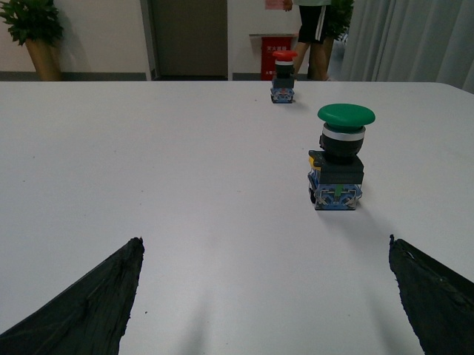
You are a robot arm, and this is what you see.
[request] vertically in the picture, does the red-capped switch at [283, 74] go down or up to reach the green-capped switch at [341, 158]?
[reply] down
[request] Judging by the picture, is the gripper right of the green-capped switch at [341, 158] or left of it?
[reply] left
[request] Is the red-capped switch at [283, 74] located right or left of the gripper in the camera view?
[reply] right
[request] Imagine the robot picked up the green-capped switch at [341, 158] and placed it at the red-capped switch at [283, 74]. Would it have moved the object closer to the camera or farther from the camera?
[reply] farther
